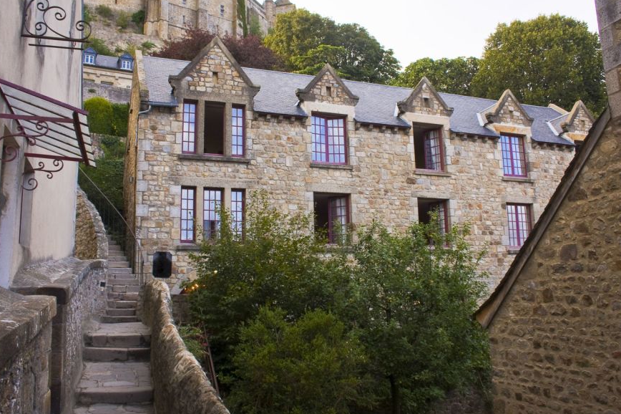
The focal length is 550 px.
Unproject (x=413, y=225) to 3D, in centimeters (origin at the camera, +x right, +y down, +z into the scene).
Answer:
(242, 43, 1294)

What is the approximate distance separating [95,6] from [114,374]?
2481 inches

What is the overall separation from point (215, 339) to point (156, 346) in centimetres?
393

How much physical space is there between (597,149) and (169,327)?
5504 millimetres

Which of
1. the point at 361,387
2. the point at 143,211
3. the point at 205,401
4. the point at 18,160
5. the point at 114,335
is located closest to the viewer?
the point at 205,401

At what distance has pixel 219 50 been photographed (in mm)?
15488

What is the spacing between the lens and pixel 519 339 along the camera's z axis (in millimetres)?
7288

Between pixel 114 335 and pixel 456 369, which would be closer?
pixel 114 335

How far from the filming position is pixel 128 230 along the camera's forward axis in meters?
16.1

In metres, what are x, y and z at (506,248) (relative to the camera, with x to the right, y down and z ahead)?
(6.17, 1.30, 17.53)

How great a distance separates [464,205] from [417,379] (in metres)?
7.53

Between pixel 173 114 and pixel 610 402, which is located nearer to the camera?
pixel 610 402

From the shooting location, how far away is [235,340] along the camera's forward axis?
35.0 ft

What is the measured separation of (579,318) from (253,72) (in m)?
13.8

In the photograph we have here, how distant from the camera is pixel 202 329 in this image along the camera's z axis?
10962 mm

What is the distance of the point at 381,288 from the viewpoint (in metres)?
11.7

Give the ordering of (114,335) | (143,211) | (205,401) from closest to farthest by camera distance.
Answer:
1. (205,401)
2. (114,335)
3. (143,211)

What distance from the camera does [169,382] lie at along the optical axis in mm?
5212

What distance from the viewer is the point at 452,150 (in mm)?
17606

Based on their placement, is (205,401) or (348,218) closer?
(205,401)

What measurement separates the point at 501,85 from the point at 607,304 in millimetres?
30413

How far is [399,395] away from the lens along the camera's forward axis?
11.5 meters

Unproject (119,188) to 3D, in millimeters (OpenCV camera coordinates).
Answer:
(-7379, -707, 21123)
